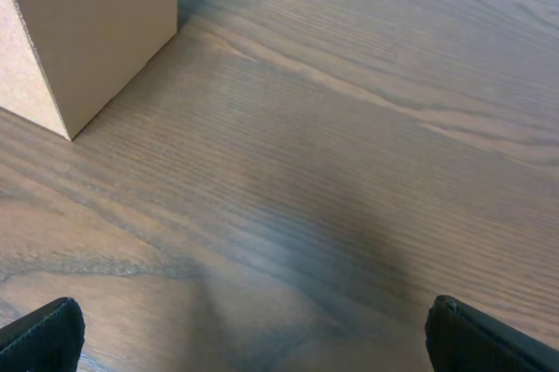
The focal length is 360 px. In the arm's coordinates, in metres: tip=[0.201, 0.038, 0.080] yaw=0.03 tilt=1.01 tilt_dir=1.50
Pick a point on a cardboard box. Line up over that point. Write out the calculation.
Cardboard box: pixel (43, 55)
Going straight down, the gripper lands at: (219, 369)
Error right in the image ≈ -0.100 m
Error up in the image ≈ 0.129 m
Image right, in the arm's axes = (cos(yaw), sin(yaw)) = (cos(0.03), sin(0.03)) = (1.000, 0.030)
Image up, in the arm's axes = (-sin(yaw), cos(yaw)) = (-0.030, 1.000)
Move = error right · image right + error up · image up = -0.100 · (1.000, 0.030) + 0.129 · (-0.030, 1.000) = (-0.104, 0.126) m
Target = tip + move = (0.201, 0.038) + (-0.104, 0.126) = (0.097, 0.164) m
Distance to move = √((-0.104)² + 0.126²) = 0.163 m
Lined up to begin with (within 0.02 m)? 0.163 ≥ 0.02, so no
